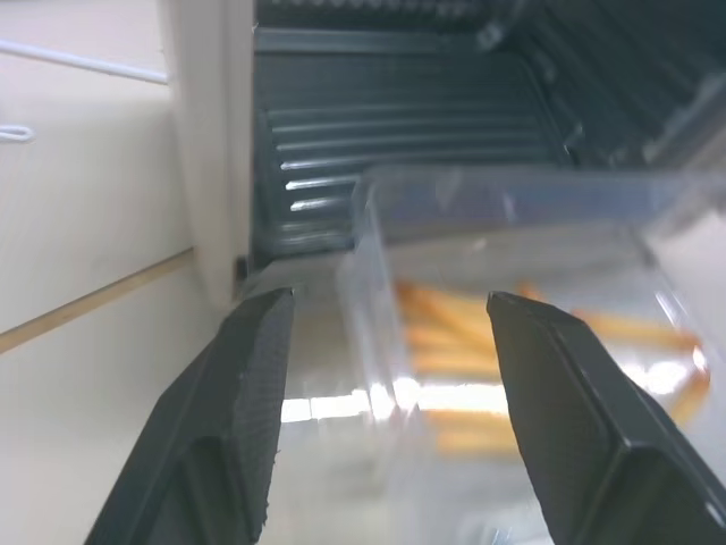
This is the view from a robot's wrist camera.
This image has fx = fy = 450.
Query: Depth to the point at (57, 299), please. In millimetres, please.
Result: Seen from the camera, the point at (57, 299) lies at a depth of 225 mm.
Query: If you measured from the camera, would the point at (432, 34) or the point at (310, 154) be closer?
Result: Depth-wise, of the point at (432, 34) and the point at (310, 154), the nearer is the point at (310, 154).
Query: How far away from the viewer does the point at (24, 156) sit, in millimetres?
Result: As far as I can tell, the point at (24, 156) is 267 mm from the camera.
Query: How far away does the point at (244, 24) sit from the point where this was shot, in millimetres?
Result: The point at (244, 24) has a depth from the camera of 112 mm.
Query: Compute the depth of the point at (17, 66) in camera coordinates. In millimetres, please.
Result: From the viewpoint of this photo, the point at (17, 66) is 301 mm away.
